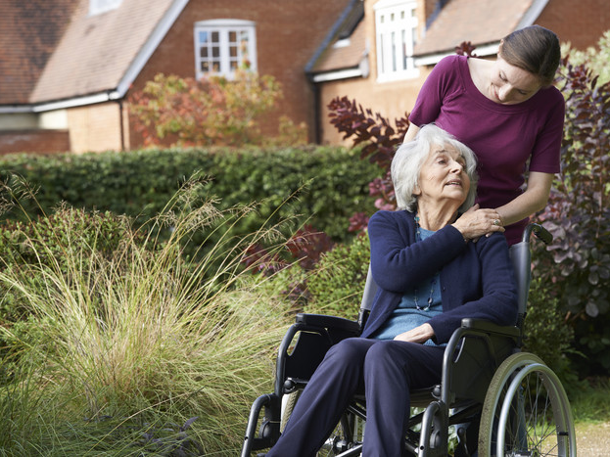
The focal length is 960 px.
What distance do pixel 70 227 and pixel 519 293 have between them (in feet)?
9.62

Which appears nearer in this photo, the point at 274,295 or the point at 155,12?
the point at 274,295

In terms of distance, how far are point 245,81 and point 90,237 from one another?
15.0 metres

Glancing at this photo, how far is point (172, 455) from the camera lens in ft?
13.8

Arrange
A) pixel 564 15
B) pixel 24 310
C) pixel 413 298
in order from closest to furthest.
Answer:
1. pixel 413 298
2. pixel 24 310
3. pixel 564 15

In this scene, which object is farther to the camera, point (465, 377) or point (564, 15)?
point (564, 15)

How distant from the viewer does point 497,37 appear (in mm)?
16727

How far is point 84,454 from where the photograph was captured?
158 inches

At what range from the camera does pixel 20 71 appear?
80.2 ft

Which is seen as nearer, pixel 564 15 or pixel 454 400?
pixel 454 400

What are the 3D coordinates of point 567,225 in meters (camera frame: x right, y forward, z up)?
(1.72, 6.30, 0.02)

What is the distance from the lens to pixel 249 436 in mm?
3462

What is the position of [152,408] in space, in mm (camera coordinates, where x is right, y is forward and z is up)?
(-703, 4442, -830)

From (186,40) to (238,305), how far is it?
682 inches

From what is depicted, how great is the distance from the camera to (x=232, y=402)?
4.65 meters

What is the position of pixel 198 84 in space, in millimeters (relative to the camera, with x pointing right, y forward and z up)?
(-2401, 21686, 3238)

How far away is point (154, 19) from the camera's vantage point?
2148cm

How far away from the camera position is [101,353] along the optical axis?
183 inches

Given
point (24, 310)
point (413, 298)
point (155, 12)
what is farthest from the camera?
point (155, 12)

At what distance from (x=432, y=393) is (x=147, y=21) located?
1949 cm

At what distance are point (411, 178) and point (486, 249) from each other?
0.42 m

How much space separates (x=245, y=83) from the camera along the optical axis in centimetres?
2072

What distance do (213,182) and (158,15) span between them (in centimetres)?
1056
